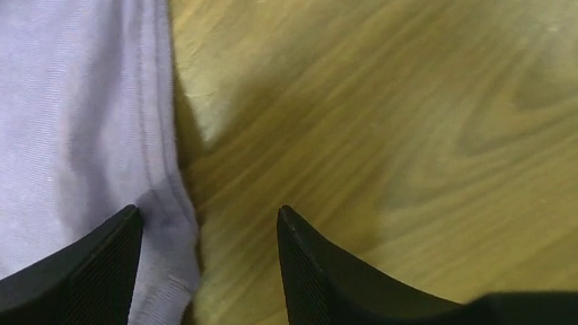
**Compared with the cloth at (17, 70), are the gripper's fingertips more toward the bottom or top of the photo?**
bottom

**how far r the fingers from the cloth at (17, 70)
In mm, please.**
78 mm

